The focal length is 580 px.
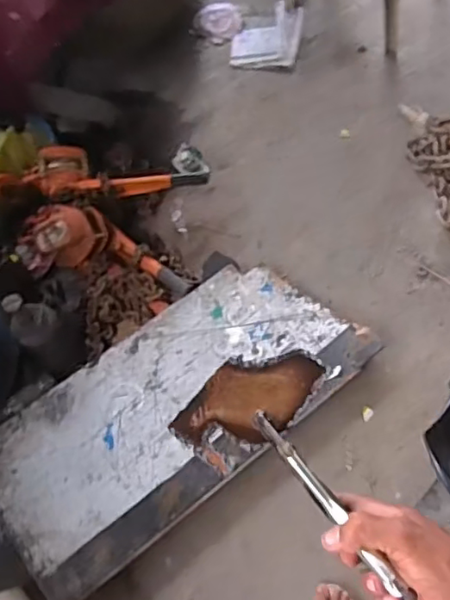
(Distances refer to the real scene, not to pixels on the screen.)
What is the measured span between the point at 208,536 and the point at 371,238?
3.348 feet

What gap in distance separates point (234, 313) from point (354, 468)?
1.740 ft

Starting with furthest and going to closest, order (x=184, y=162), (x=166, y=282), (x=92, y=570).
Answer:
(x=184, y=162) → (x=166, y=282) → (x=92, y=570)

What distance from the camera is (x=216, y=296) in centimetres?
165.8

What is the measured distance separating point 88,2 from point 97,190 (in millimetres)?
492

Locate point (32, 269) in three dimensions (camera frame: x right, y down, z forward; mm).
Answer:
(-590, -81, 1886)

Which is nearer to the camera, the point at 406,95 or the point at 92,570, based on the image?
the point at 92,570

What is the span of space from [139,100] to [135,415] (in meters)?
1.056

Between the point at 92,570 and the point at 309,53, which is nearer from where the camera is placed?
the point at 92,570

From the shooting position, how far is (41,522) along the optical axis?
142.5cm

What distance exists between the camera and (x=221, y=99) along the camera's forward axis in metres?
2.144

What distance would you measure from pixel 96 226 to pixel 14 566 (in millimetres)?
941

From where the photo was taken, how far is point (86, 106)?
1.944 meters

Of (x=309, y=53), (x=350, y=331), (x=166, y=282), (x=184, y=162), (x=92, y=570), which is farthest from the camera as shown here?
(x=309, y=53)

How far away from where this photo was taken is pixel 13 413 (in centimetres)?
159.8

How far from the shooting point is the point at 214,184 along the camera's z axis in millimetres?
1885

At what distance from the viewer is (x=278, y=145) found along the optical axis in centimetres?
196.4

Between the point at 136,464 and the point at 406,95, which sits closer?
the point at 136,464

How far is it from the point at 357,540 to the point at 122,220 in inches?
61.74

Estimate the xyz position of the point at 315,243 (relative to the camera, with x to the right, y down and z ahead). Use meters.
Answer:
(0.283, -0.168, 1.819)

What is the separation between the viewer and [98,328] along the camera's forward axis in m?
1.672

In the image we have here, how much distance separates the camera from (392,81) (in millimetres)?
2037

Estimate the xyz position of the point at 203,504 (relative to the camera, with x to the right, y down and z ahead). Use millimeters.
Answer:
(-51, 500, 1371)
